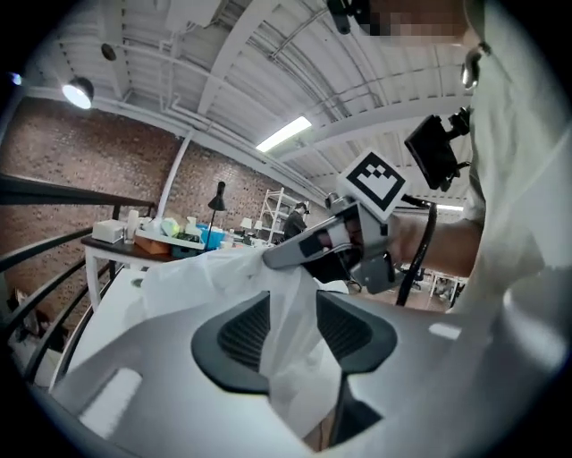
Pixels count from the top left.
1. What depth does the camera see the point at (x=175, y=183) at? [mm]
2057 millimetres.
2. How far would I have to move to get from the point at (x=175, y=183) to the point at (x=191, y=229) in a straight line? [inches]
86.3 inches.
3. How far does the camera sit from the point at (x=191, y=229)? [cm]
74.4 centimetres.
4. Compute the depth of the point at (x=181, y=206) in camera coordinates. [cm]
218.6 centimetres.
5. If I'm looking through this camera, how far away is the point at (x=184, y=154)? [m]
2.078 metres.
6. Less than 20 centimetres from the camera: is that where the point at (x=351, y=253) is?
Yes.
